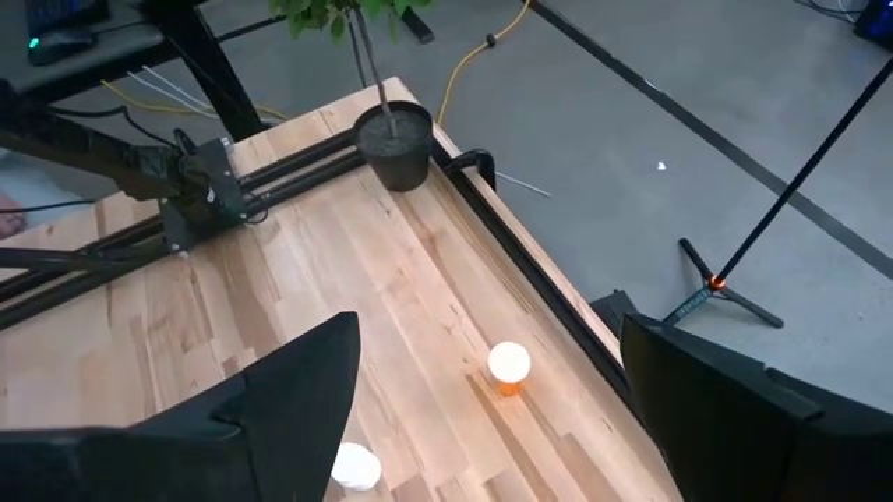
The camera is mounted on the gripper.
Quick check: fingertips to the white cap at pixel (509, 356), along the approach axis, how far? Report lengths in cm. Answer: 32.7cm
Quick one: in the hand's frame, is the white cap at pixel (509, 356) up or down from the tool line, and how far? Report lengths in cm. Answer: 22.5cm down
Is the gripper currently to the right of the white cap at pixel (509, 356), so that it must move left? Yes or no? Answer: no
